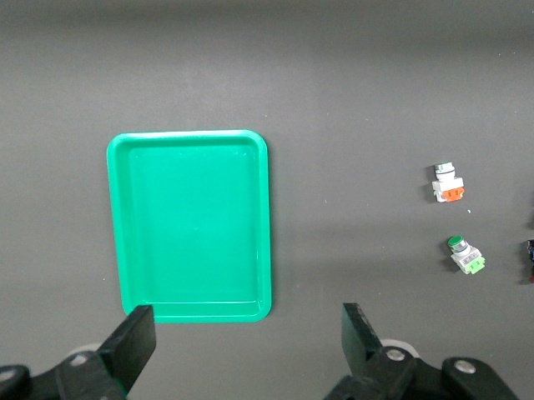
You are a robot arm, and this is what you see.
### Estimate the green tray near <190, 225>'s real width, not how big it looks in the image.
26.8 centimeters.

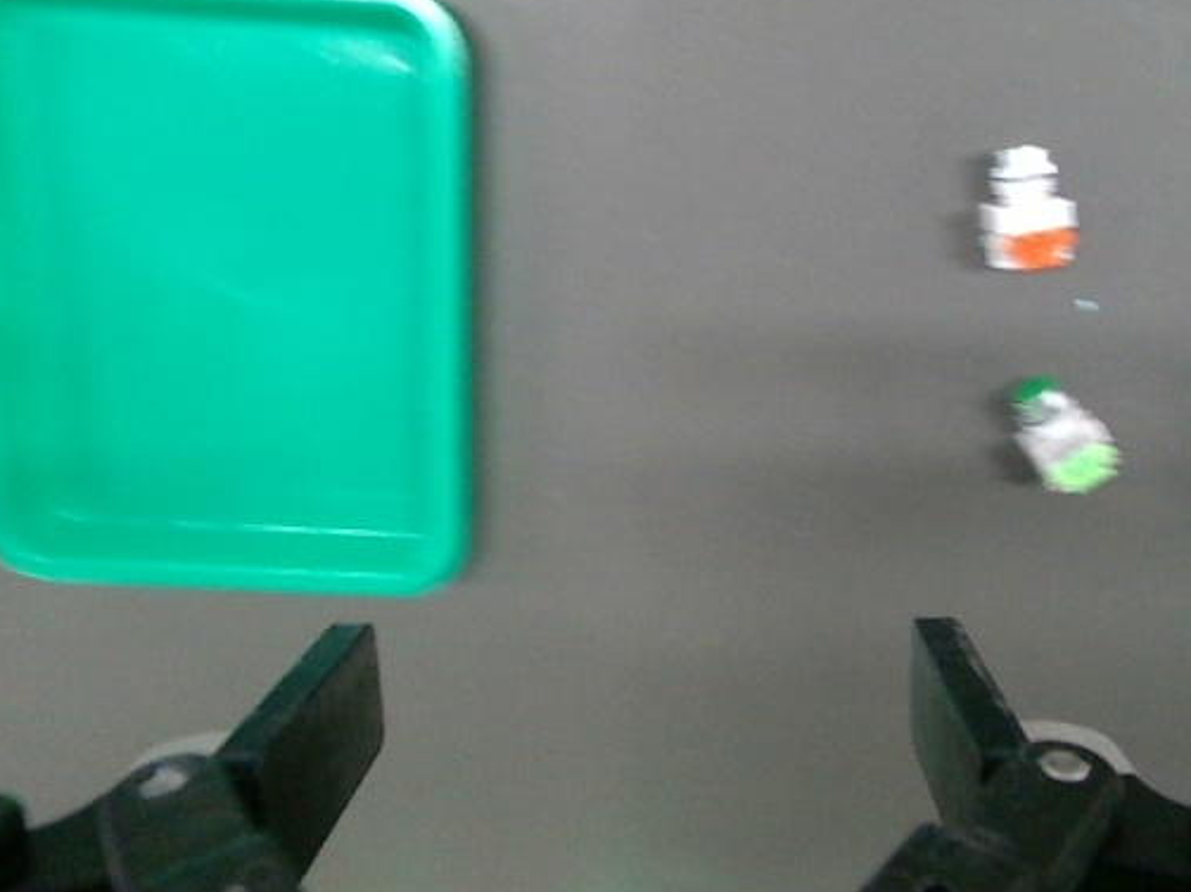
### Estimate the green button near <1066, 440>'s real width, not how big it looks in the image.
4.3 centimeters.

